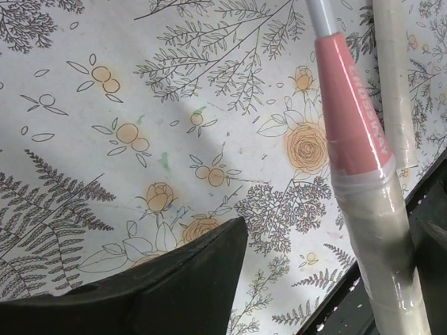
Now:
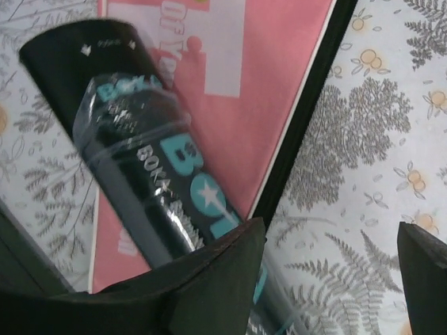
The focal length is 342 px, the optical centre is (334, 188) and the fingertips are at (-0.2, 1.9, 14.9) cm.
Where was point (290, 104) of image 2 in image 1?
out of view
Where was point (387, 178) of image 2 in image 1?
[60, 74]
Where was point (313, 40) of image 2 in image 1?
out of view
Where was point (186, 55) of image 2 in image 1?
out of view
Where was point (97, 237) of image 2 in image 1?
out of view
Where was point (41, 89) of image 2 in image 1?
out of view
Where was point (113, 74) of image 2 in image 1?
out of view
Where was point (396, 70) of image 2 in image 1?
out of view
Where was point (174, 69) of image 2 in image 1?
out of view
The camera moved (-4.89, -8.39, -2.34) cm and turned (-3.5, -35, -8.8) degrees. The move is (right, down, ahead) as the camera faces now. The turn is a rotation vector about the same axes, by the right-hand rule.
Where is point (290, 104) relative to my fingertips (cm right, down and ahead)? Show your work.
In image 1: out of view, so can't triangulate
Estimated depth ≈ 24.6 cm
Right of the camera = (x - centre x) · depth / focal length = (290 - 334) · 24.6 / 342 = -3.2 cm
Down from the camera = (y - centre y) · depth / focal length = (104 - 188) · 24.6 / 342 = -6.0 cm
From the fingertips = (right, down, depth) - fingertips = (-3.2, -6.0, 24.6) - (-0.2, 1.9, 14.9) = (-3.0, -7.9, 9.7) cm
Between the fingers? no
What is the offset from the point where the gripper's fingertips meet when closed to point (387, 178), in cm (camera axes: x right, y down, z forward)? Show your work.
In image 1: (60, 74)
Lens distortion: small
Without the rotation = (60, 74) rotated by (3.5, 35, 8.8) degrees = (326, 58)
Shift in y = 58 - 178 = -120 px
Pixels from centre = 58 - 188 = -130 px
Depth = (focal length · move down - pixels from centre · move ahead) / shift = (342 · (-8.39) - (-130) · (-2.34)) / (-120) = (-2869.38 - 304.2) / (-120) = -3173.58 / (-120) = 26.4 cm
Right of the camera = (x - centre x) · depth / focal length = (387 - 334) · 26.4 / 342 = 4.1 cm
Down from the camera = (y - centre y) · depth / focal length = (178 - 188) · 26.4 / 342 = -0.8 cm
From the fingertips = (right, down, depth) - fingertips = (4.1, -0.8, 26.4) - (-0.2, 1.9, 14.9) = (4.3, -2.7, 11.5) cm
Between the fingers? no
